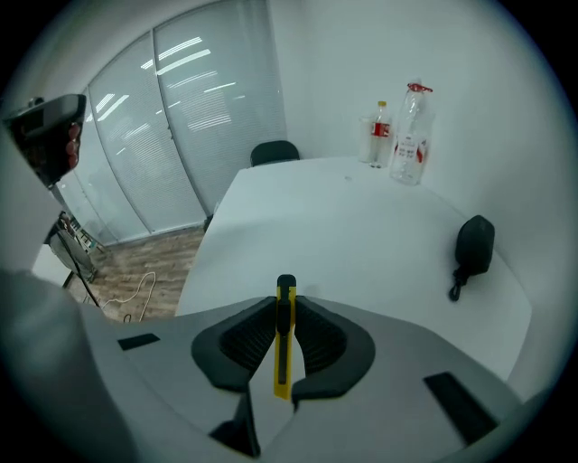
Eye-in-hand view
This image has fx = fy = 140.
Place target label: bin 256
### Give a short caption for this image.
Gripper above a white office table

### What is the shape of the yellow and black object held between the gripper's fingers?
It is long, narrow and straight.

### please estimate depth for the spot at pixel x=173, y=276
Approximately 104.5cm

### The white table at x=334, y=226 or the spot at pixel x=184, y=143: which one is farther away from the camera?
The spot at pixel x=184, y=143

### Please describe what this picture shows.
A wide-angle view from a gripper holding a narrow yellow and black object over a white table, with clear plastic bottles and a black object on the table and frosted glass panels behind it.

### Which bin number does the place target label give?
Bin 256

